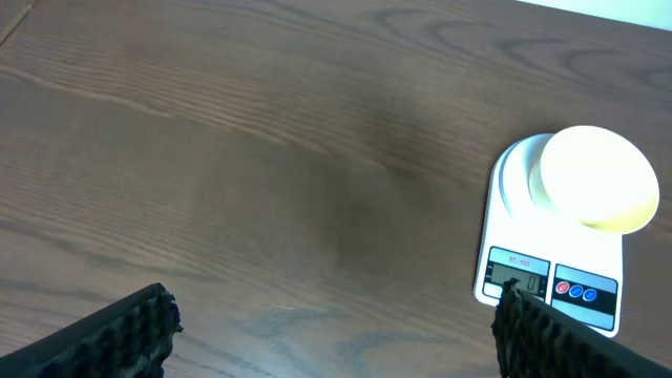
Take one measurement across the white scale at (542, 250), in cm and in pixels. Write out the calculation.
Real size ≈ 15.4 cm
Opposite edges: (484, 220), (621, 242)
Size in pixels = √((621 − 484)² + (242 − 220)²) = 139 px
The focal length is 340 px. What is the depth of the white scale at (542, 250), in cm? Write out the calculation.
Distance from the camera = focal length × real size / size in pixels = 340 × 15.4 / 139 = 37.7 cm
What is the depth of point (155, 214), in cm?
40.8
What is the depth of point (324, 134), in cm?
45.1
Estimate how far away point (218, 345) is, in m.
0.358
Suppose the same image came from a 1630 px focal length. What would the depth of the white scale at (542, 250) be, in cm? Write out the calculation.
Distance from the camera = focal length × real size / size in pixels = 1630 × 15.4 / 139 = 180.6 cm
